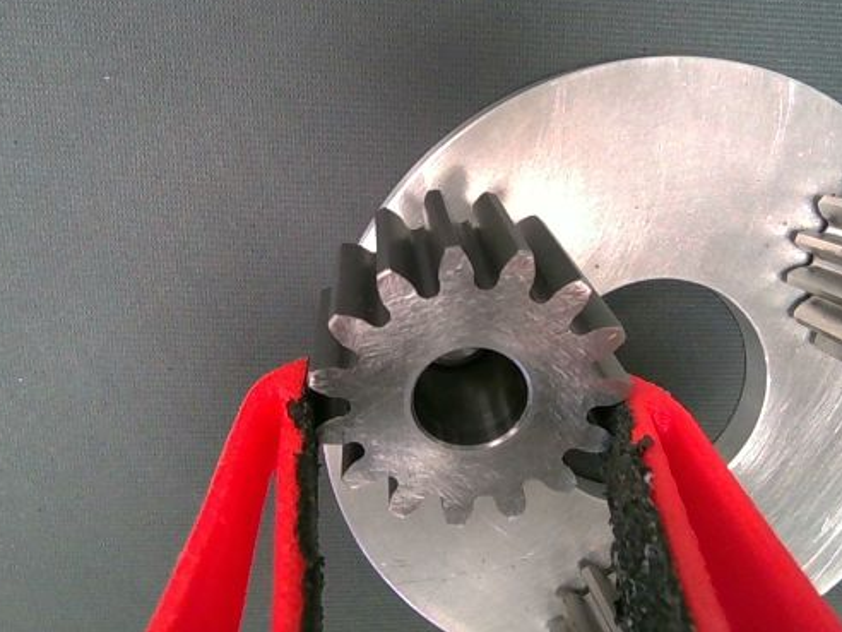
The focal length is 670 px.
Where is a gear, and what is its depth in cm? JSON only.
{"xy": [469, 341], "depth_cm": 8.3}
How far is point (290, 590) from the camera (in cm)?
6.6
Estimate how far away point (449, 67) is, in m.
0.117
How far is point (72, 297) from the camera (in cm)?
12.4
